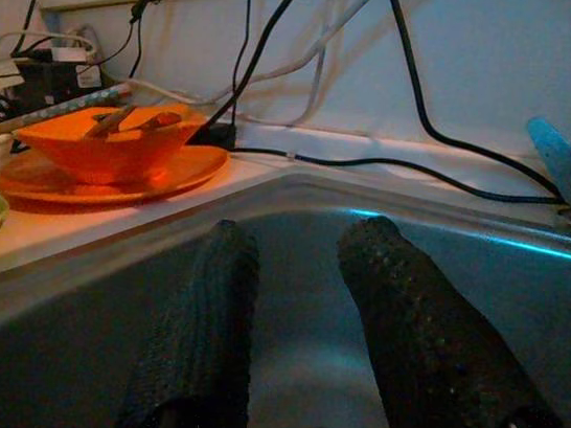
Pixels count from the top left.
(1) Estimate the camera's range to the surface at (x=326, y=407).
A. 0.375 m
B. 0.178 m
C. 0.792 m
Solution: A
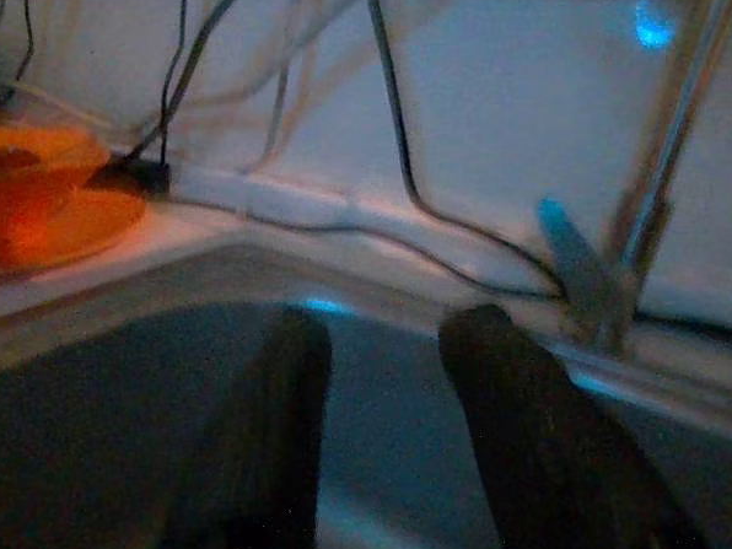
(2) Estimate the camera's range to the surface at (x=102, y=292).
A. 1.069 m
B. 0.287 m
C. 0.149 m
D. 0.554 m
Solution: B
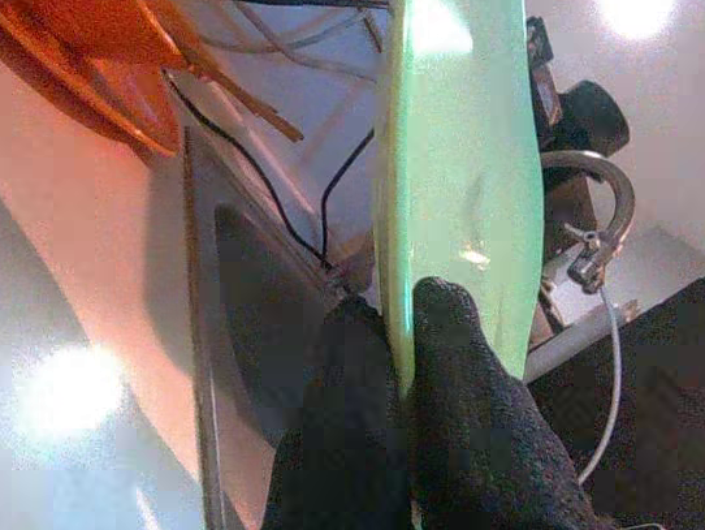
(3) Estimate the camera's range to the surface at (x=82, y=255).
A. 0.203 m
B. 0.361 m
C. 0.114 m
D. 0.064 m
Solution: A
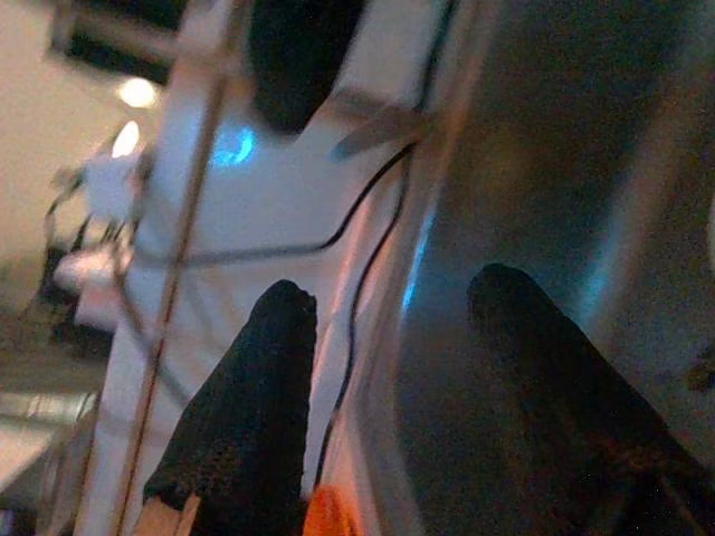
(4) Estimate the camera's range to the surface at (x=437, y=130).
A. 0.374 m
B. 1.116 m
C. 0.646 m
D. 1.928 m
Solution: A
